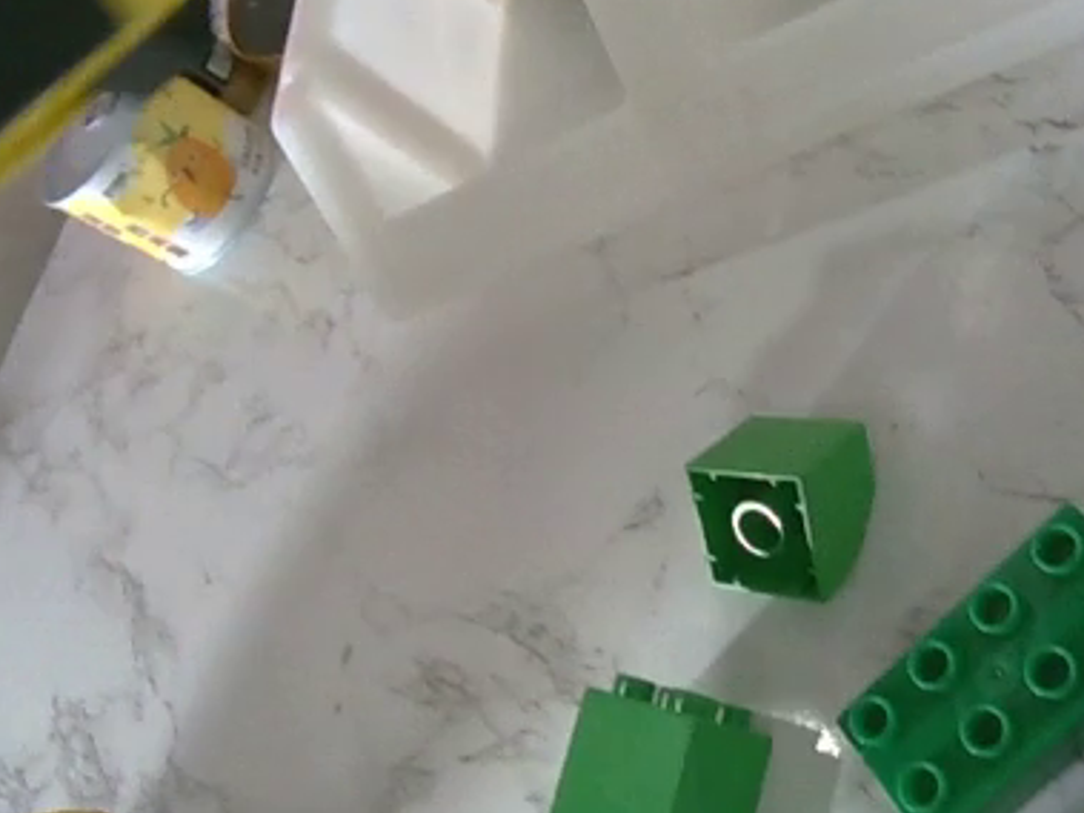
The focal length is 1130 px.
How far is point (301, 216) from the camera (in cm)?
45.9
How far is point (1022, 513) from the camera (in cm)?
23.8
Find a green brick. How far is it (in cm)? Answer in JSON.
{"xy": [1033, 665], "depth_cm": 20.3}
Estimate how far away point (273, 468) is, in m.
0.409
